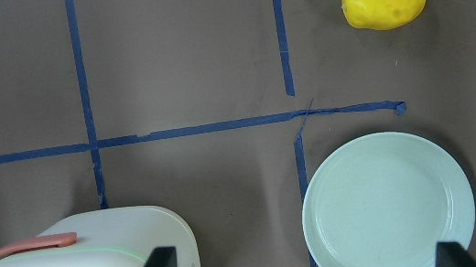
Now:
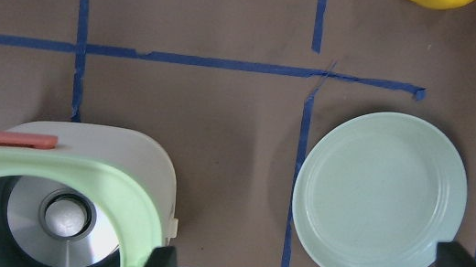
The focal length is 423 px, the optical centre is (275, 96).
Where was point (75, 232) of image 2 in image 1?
out of view
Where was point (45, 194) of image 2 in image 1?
out of view
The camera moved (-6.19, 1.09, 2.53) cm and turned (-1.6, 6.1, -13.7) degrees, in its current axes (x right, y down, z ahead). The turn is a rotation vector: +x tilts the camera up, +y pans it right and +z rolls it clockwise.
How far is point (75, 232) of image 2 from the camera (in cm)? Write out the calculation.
Same point in image 1: out of view, so can't triangulate
Depth ≈ 44.5 cm
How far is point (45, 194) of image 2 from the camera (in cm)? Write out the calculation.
Same point in image 1: out of view, so can't triangulate
Depth ≈ 43.7 cm
